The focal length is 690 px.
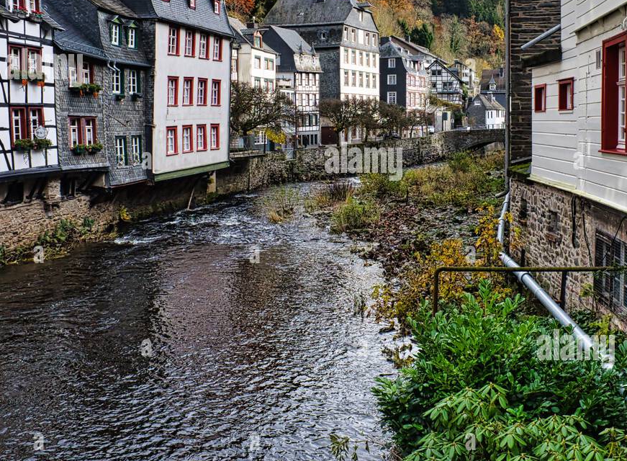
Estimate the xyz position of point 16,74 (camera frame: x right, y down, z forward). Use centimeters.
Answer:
(-889, -470, 2127)

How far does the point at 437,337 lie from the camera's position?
23.9 ft

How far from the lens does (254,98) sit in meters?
38.1

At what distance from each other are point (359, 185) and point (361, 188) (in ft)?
7.21

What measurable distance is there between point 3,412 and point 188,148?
20.9 m

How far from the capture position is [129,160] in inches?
1078

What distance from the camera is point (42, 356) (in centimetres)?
1327

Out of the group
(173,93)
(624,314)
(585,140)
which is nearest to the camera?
(624,314)

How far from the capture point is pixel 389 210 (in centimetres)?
2895

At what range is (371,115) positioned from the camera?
5015 cm

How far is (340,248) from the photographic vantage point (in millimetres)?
22382

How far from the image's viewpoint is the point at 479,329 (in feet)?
22.4

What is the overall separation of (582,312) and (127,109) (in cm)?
2170

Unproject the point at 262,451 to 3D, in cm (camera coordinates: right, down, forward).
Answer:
(-67, 294, 948)

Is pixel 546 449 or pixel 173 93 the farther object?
pixel 173 93

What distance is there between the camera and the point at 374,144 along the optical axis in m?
49.7

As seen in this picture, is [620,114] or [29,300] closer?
[620,114]

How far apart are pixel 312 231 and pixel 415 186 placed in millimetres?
9763

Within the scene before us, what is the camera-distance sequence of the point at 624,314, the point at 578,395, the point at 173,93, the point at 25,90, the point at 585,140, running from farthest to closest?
1. the point at 173,93
2. the point at 25,90
3. the point at 585,140
4. the point at 624,314
5. the point at 578,395

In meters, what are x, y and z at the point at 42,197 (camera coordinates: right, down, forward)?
(-8.69, -1.10, 22.88)

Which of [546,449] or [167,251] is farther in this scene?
[167,251]

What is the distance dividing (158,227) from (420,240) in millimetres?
10108

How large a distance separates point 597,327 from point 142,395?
7121 millimetres
